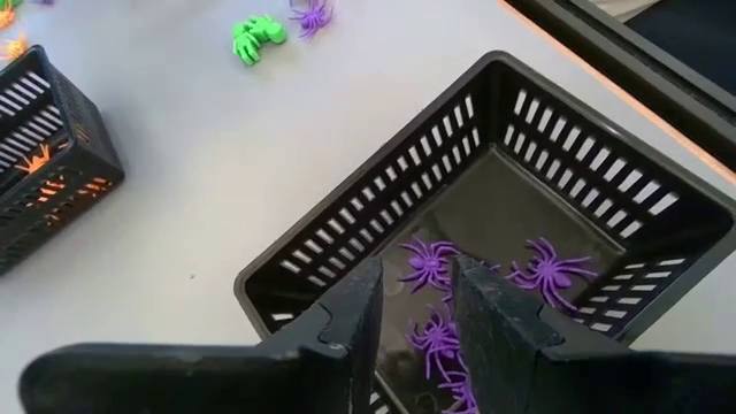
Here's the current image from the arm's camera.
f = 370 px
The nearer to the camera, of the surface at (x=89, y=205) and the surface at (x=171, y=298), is the surface at (x=171, y=298).
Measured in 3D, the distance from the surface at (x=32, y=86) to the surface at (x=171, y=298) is 19.6 centimetres.
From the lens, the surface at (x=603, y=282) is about 15.7 centimetres away.
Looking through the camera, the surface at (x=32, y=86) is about 26.8 centimetres away.
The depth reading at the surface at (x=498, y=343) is 7.0 centimetres.
